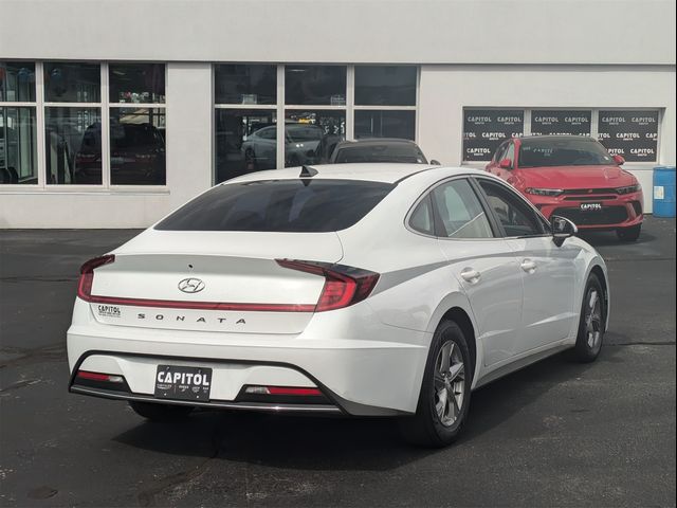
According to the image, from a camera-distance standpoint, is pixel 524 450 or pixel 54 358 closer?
pixel 524 450

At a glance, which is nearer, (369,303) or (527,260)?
(369,303)

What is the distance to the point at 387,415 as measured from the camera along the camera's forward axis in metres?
4.79

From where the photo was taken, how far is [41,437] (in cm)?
549

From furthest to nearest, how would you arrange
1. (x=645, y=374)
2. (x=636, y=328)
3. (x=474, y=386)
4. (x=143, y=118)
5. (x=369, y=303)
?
(x=143, y=118)
(x=636, y=328)
(x=645, y=374)
(x=474, y=386)
(x=369, y=303)

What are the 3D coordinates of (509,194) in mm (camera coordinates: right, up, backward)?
(1173, 410, -6691)

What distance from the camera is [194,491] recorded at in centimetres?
457

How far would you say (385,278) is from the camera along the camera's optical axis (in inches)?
190

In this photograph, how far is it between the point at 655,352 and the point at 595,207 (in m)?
7.42

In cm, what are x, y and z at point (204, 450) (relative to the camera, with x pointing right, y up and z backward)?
(-72, -105, -523)

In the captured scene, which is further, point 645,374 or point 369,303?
point 645,374

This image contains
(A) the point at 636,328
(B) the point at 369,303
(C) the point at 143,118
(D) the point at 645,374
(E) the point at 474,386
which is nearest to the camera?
(B) the point at 369,303

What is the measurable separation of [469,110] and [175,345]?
15381 millimetres

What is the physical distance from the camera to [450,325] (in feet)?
17.1

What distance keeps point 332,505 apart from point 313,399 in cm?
50

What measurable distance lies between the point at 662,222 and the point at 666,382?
40.6 feet

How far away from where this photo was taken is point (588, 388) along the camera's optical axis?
6.37 m

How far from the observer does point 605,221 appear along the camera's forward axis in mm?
14695

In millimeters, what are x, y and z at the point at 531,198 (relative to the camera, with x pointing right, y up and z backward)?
(2909, 837, -14688)

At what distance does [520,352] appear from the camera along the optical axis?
6.11 m

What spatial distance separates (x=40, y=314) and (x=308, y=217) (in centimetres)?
507

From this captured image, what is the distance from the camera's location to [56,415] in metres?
5.96

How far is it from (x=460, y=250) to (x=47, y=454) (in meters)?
2.53
